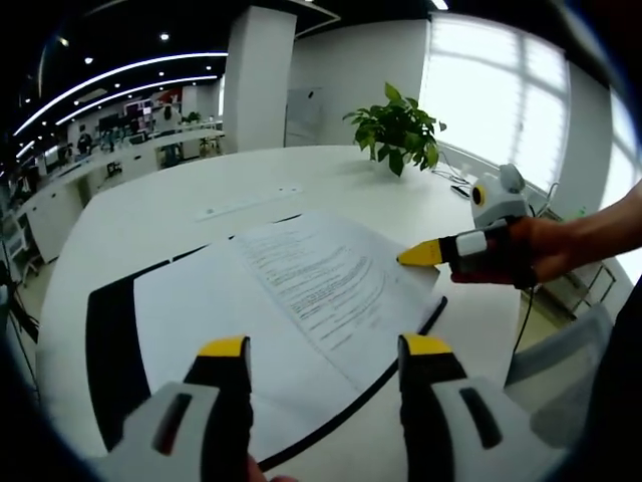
Operator: Tell me how far into the scene point [343, 68] sits, measured from the camera.
a. 4.12m
b. 1.22m
c. 2.24m
Robot: c
Operator: How far is the printed page seen at [321, 282] away from point [213, 81]?
a. 11.86m
b. 8.03m
Robot: b
Operator: Of point [213, 81] and the printed page seen at [321, 282], is the latter farther from the camera?
a. No
b. Yes
Robot: a
Operator: Is point [218, 180] out past 0.36m from the camera?
a. Yes
b. No
Robot: a
